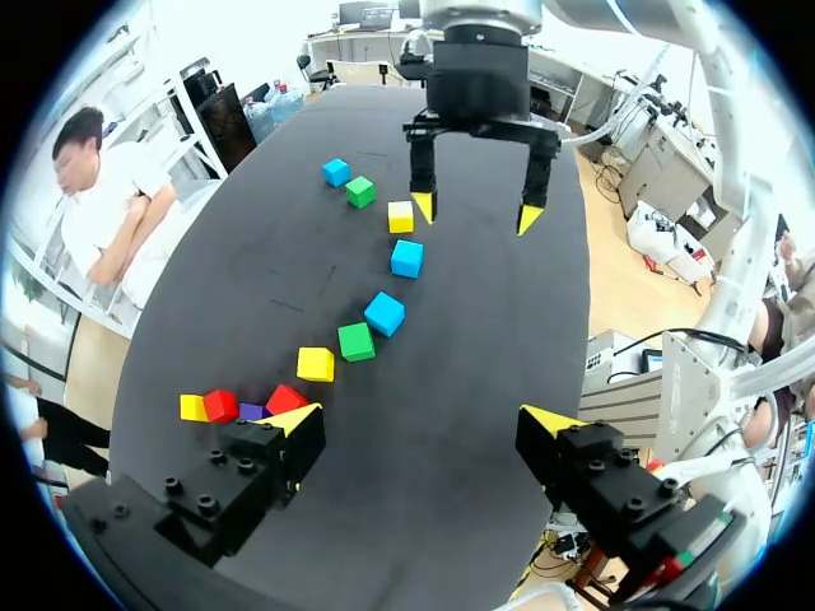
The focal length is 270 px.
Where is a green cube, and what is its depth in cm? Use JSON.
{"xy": [354, 336], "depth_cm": 25.7}
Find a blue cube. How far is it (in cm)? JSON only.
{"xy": [386, 312], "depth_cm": 26.7}
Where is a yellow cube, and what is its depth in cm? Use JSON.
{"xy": [315, 362], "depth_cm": 24.5}
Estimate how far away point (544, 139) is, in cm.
16.4
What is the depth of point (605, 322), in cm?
111.9
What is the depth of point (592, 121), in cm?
156.4
